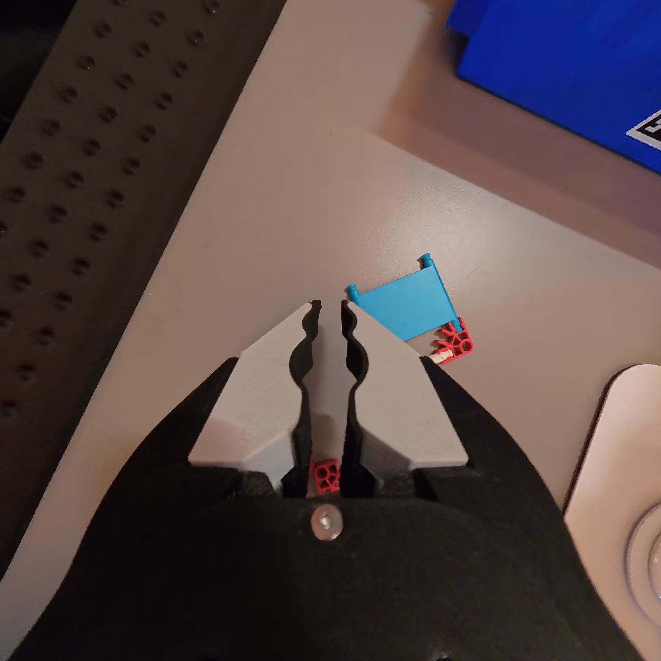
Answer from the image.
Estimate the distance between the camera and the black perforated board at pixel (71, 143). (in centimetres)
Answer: 15.8 centimetres
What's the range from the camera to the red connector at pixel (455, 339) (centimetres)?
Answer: 18.3 centimetres
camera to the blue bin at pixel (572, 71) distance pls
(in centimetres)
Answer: 15.8 centimetres
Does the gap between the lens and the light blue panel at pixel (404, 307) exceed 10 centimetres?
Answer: Yes
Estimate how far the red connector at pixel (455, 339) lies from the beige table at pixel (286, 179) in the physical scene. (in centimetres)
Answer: 15.4 centimetres
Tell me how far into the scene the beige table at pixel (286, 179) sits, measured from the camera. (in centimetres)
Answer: 18.4 centimetres
